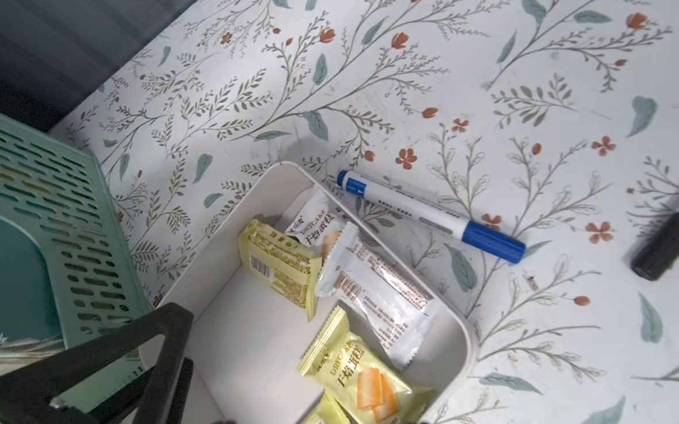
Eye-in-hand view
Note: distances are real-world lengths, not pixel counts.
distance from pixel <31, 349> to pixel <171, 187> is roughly nineteen centimetres
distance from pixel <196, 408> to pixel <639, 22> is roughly forty-one centimetres
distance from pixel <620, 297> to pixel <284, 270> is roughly twenty-two centimetres
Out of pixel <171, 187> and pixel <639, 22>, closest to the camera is pixel <639, 22>.
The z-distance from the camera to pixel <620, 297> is twenty-four centimetres.
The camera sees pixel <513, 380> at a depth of twenty-four centimetres.
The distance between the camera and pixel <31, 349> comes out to twenty-five centimetres.
